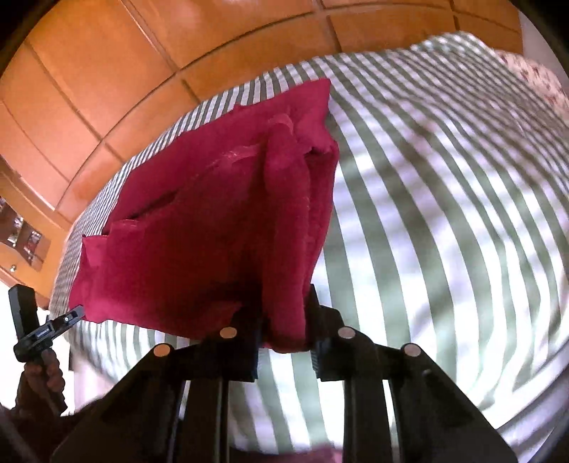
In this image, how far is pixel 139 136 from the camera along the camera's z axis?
557 millimetres

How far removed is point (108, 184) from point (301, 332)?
87.7cm

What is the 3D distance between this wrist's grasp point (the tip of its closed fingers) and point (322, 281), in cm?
3.1

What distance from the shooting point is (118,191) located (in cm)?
52.8

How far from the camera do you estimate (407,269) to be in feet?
0.400

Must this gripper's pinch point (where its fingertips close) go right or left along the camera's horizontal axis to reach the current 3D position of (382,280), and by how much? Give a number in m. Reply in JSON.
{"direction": "right", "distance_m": 0.062}

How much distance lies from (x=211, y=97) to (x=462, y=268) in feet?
2.127

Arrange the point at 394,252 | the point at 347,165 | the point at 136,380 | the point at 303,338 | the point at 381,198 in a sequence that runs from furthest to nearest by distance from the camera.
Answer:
1. the point at 347,165
2. the point at 381,198
3. the point at 394,252
4. the point at 303,338
5. the point at 136,380

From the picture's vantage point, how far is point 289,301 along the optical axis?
10.1cm

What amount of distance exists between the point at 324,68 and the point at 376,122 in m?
0.230

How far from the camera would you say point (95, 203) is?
0.622 metres

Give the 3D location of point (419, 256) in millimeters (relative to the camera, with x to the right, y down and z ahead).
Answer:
(87, 11, 121)

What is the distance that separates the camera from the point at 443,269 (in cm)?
11.0

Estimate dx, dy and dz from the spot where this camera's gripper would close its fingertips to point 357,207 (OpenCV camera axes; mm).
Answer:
(57, -61, 33)

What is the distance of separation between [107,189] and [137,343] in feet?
2.272

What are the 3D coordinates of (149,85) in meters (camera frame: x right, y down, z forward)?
(-0.370, -0.431, 0.421)

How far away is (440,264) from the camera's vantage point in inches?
4.42

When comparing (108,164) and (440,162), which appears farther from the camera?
(108,164)

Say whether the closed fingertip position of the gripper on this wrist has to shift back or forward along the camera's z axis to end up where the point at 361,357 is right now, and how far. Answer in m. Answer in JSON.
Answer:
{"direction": "back", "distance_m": 0.066}

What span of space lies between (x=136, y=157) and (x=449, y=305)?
32.08 inches

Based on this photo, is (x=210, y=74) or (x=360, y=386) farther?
(x=210, y=74)

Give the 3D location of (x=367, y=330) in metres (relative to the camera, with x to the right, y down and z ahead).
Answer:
(0.052, 0.055, 0.119)

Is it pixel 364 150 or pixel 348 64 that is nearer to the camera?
pixel 364 150

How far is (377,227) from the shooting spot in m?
0.146

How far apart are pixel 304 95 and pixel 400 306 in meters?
0.278

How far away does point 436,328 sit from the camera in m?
0.101

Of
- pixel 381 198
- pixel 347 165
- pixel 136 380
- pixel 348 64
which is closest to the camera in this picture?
pixel 136 380
